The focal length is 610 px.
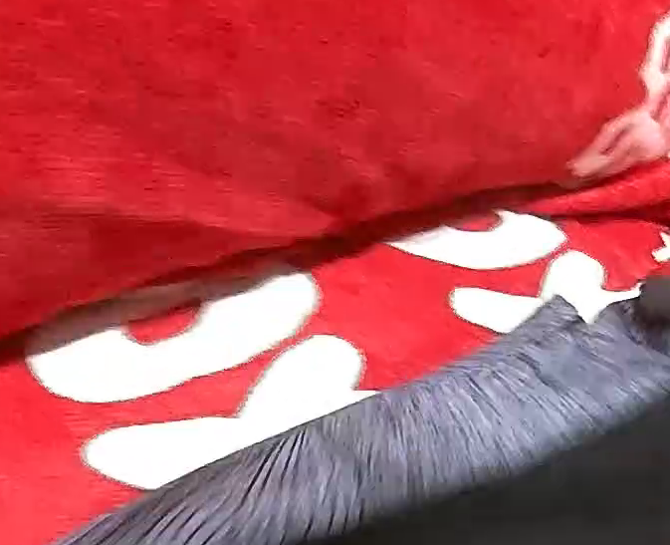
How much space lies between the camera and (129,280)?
21.9 centimetres

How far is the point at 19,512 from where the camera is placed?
18.7 centimetres

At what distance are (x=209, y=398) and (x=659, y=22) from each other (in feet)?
0.927

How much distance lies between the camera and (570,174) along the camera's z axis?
347 mm

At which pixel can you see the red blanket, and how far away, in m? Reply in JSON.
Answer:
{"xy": [98, 99], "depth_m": 0.141}

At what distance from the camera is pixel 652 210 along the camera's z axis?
0.429 m

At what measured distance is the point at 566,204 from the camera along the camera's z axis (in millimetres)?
376

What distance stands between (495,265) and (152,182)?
211 millimetres

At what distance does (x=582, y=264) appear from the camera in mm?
362

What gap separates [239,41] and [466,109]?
103mm

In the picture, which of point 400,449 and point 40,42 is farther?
point 400,449

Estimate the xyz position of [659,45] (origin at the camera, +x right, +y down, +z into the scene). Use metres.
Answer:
(0.168, -0.130, 0.279)

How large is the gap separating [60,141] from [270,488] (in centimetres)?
12.6

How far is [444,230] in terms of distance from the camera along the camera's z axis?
329mm

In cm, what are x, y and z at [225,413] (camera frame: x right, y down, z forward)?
(-4.3, 5.5, 23.5)

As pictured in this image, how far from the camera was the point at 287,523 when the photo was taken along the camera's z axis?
186mm

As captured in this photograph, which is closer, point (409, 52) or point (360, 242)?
point (409, 52)

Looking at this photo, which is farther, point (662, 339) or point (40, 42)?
point (662, 339)
